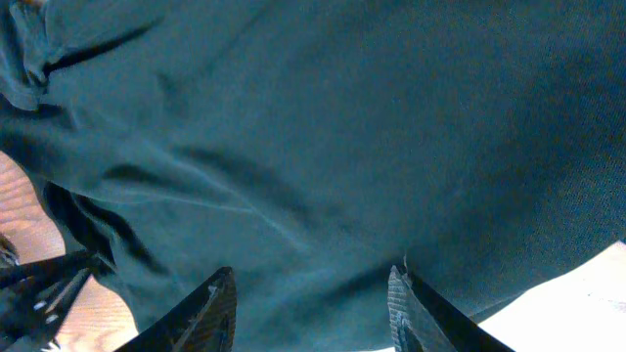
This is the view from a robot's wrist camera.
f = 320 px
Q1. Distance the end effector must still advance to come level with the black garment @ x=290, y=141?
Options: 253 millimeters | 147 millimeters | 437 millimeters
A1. 147 millimeters

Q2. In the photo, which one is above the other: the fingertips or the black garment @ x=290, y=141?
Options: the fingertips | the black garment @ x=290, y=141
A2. the black garment @ x=290, y=141

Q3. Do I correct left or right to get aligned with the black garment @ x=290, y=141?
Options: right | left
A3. left

